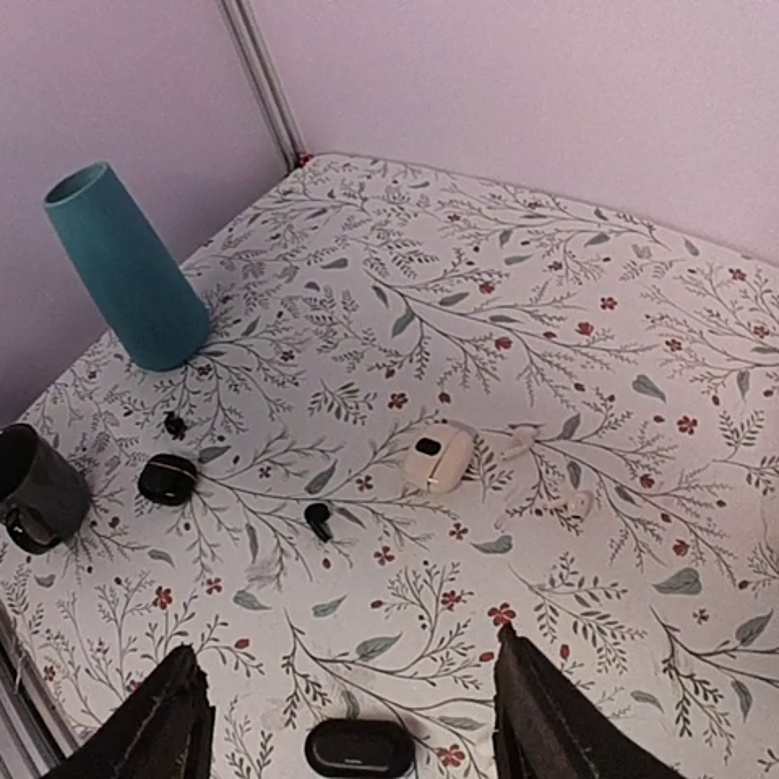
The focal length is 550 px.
In gripper-forward terms, how far away is the glossy black oval case seen at [343, 747] from the tips? I need it in centimeters. Digits only.

9.8

Up or down from the gripper's aim in the wrist cam: how far to the glossy black oval case seen at [343, 747]? I need it in centimeters.

down by 22.1

